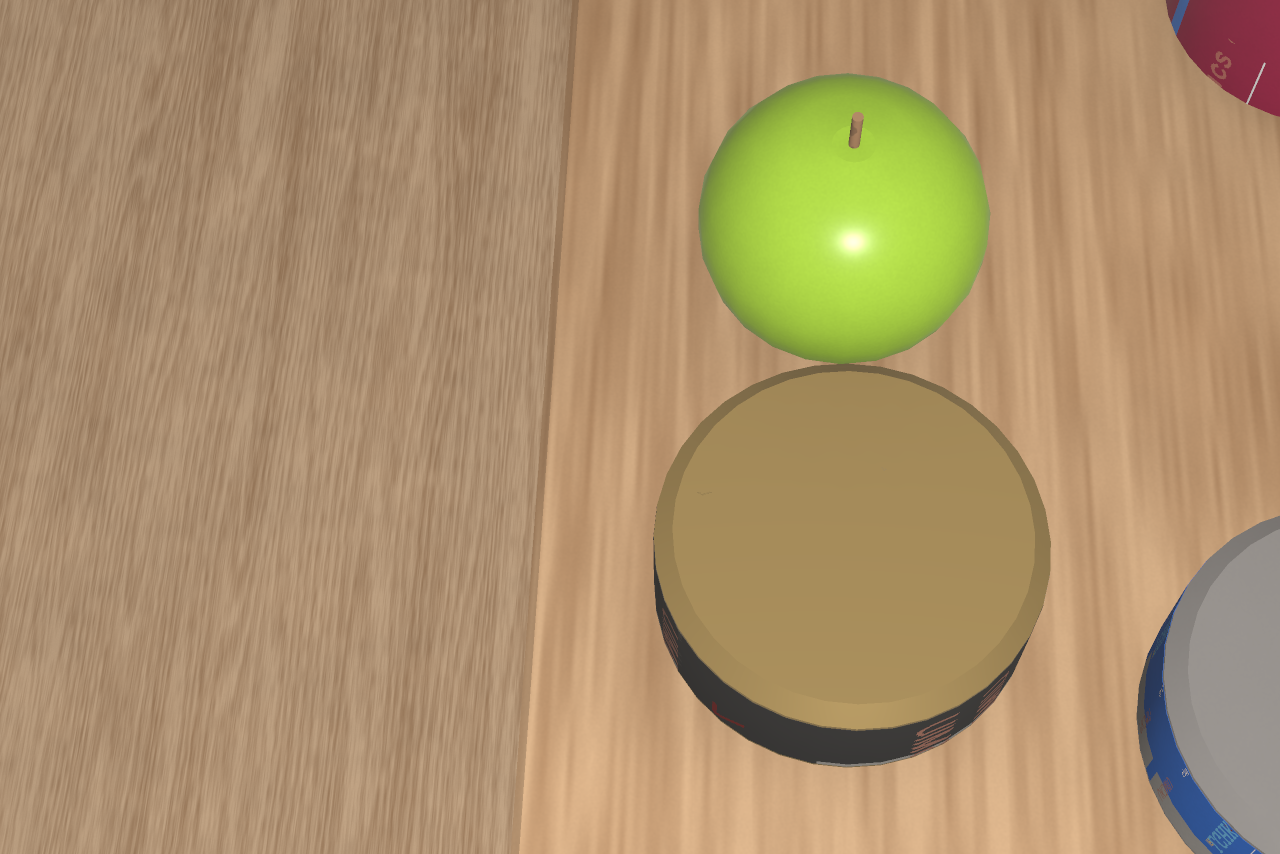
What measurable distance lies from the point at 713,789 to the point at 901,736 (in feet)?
0.149

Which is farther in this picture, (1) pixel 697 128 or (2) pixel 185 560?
(2) pixel 185 560

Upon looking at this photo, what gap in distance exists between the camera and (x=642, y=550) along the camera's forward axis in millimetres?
461

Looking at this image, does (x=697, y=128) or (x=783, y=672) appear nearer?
(x=783, y=672)

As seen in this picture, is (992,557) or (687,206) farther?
(687,206)

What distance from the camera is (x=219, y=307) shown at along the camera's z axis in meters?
1.385

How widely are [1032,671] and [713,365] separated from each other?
10.5 cm

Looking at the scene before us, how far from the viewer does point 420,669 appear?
1266 millimetres

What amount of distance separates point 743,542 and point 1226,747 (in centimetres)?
10.6

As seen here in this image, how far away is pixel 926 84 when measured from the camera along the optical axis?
0.518 m

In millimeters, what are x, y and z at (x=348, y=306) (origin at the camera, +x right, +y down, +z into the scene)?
(-202, -83, 1384)

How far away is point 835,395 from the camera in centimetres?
43.9

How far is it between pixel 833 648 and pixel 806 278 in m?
0.082

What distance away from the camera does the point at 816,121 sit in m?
0.440

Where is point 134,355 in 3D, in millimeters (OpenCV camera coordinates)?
(-346, -49, 1369)

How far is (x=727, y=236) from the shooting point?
44.6 centimetres

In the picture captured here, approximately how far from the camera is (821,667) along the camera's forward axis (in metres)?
0.411
